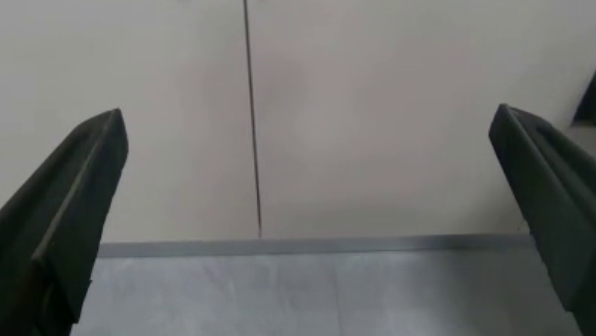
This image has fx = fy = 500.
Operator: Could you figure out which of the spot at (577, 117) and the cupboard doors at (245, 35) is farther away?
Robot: The spot at (577, 117).
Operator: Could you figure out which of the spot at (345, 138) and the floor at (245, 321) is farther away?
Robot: The floor at (245, 321).
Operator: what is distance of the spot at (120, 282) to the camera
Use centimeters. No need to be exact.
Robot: 83 centimeters.
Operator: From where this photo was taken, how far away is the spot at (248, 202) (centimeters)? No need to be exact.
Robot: 69 centimeters.
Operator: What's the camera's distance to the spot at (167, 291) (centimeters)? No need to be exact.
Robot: 83 centimeters.
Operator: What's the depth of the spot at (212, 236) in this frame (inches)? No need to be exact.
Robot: 29 inches.
